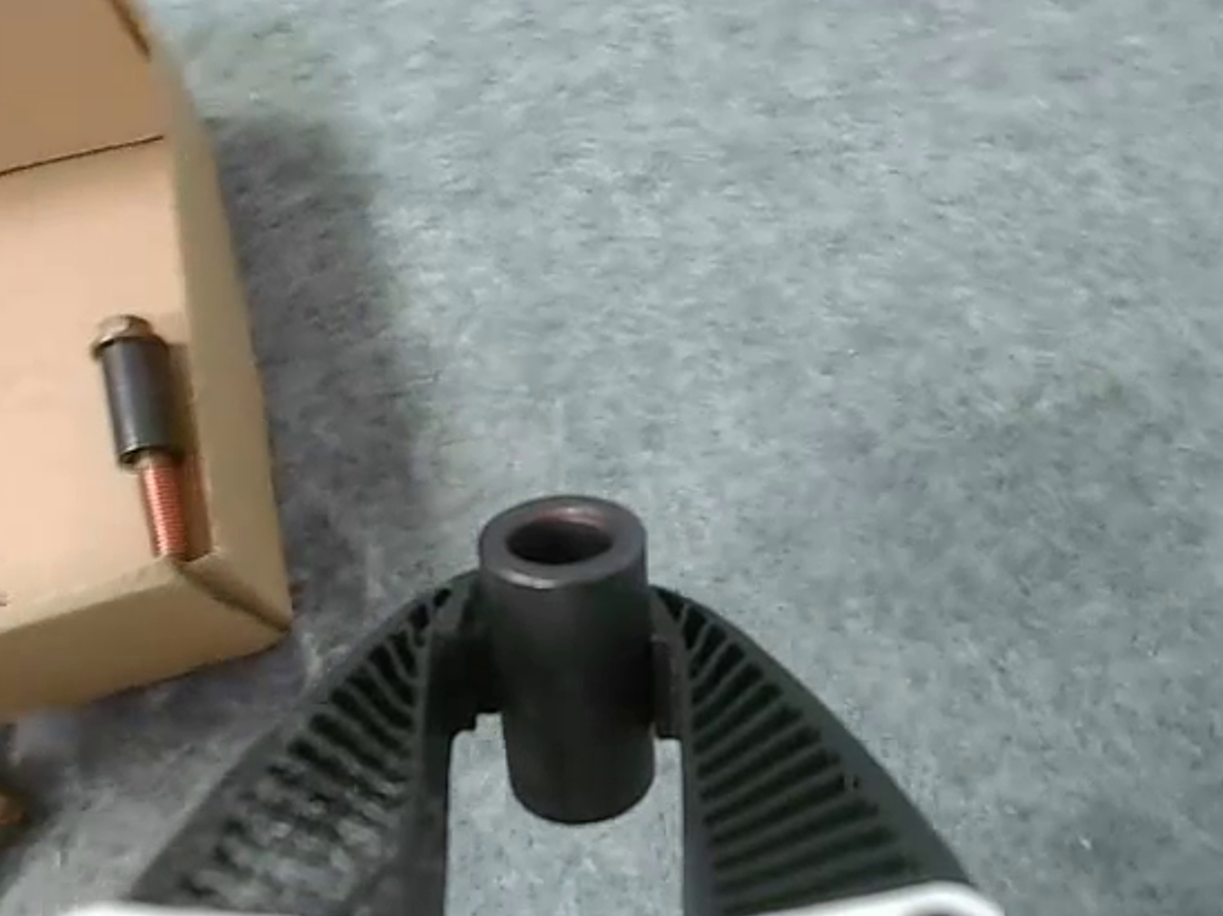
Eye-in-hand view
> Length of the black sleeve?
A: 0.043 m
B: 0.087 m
A
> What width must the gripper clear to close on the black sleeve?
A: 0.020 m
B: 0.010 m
A
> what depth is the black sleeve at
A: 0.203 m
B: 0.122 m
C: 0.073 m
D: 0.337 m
B
